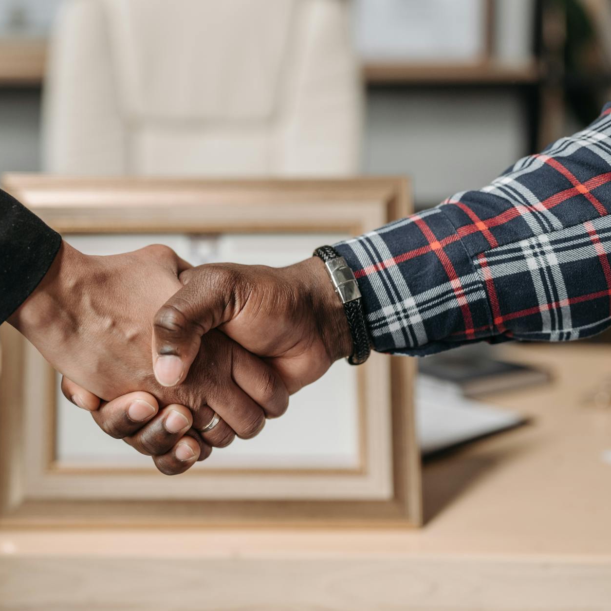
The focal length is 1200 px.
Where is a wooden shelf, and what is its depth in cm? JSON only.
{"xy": [374, 73], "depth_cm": 228.7}
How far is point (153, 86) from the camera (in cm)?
175.7
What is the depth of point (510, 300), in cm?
90.5
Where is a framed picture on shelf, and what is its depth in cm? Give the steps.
Pixel: (241, 478)
Edges: (3, 358), (410, 387)
Span in pixels = sqrt((410 - 3)^2 + (387 - 358)^2) = 408 px
Real span: about 31.2 cm
Distance from the camera = focal length * real span / span in pixels = 1200 * 31.2 / 408 = 91.8 cm
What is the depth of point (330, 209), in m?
0.939
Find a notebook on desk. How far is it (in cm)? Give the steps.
Pixel: (455, 417)
Edges: (416, 412), (526, 422)
Span in pixels = sqrt((526 - 416)^2 + (422 - 412)^2) = 110 px
Real span: about 10.0 cm
Distance from the camera = focal length * real span / span in pixels = 1200 * 10.0 / 110 = 109.1 cm
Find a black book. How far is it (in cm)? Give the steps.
Pixel: (481, 373)
Edges: (419, 367), (548, 379)
Span in pixels = sqrt((548 - 419)^2 + (379 - 367)^2) = 130 px
Real span: about 13.1 cm
Distance from the camera = focal length * real span / span in pixels = 1200 * 13.1 / 130 = 120.9 cm
